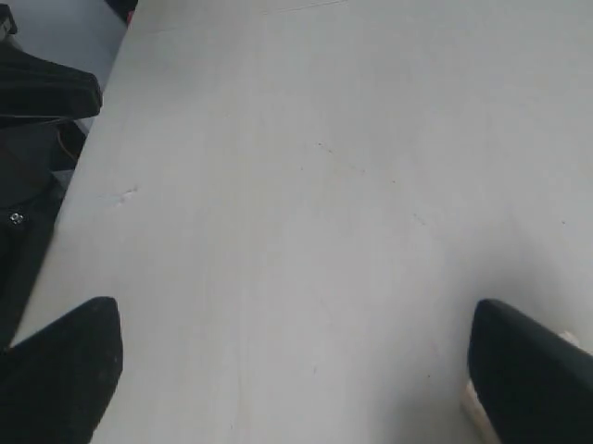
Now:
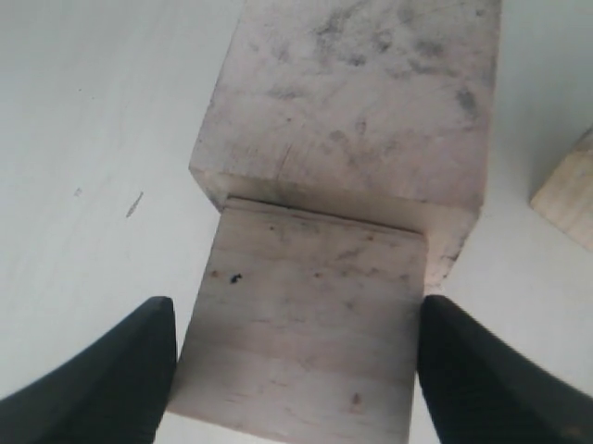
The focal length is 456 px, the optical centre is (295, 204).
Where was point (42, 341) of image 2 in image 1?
out of view
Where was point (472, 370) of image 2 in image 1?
on the gripper
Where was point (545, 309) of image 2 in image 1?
out of view
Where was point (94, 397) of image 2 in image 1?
on the gripper
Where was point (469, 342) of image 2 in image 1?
on the gripper
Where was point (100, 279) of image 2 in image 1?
out of view
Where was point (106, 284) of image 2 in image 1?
out of view
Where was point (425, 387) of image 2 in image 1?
on the gripper
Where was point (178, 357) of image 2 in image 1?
on the gripper
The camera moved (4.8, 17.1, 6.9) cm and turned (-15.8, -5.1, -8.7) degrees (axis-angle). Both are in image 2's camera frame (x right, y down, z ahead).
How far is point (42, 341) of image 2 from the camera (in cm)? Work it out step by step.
Match in image 1: out of view, so can't triangulate
Depth by eye ≈ 19.9 cm
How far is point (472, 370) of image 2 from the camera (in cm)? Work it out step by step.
Match in image 1: it moves with the camera, so can't triangulate
Depth by eye ≈ 8.9 cm
